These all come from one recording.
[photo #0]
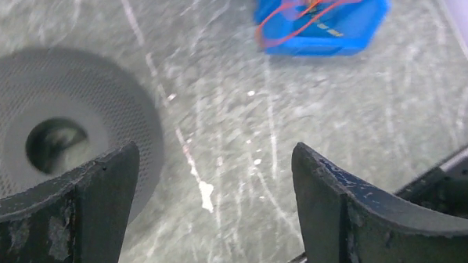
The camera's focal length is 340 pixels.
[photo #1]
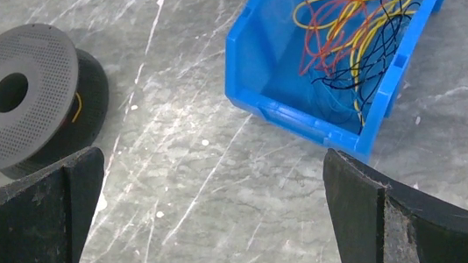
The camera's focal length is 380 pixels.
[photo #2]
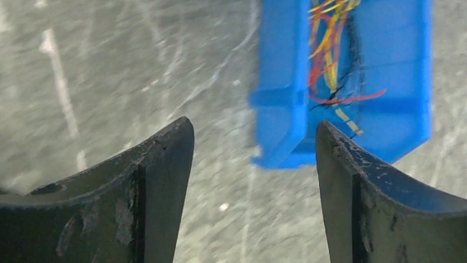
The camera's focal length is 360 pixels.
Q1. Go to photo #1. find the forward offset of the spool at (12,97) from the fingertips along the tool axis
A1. About 254 millimetres

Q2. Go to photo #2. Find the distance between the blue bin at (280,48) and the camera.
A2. About 338 millimetres

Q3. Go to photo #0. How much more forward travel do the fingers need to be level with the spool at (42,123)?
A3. About 105 millimetres

